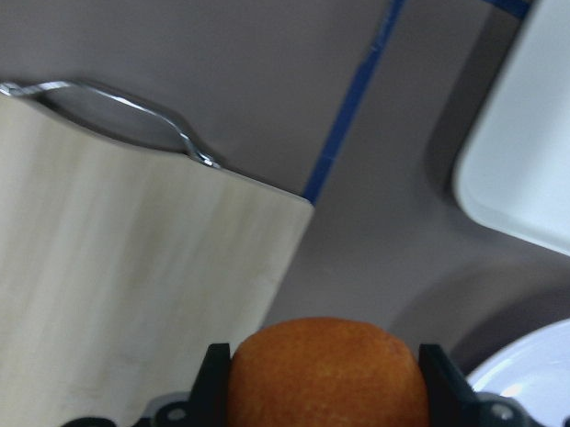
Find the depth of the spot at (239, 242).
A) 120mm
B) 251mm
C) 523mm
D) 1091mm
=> B
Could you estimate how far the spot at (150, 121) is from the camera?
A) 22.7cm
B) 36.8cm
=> A
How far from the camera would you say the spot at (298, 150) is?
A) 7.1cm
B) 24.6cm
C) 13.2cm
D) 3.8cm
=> B
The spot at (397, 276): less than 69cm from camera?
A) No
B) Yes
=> B
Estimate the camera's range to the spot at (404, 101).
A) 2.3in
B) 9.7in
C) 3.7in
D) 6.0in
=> B
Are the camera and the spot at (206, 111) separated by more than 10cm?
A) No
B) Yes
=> B
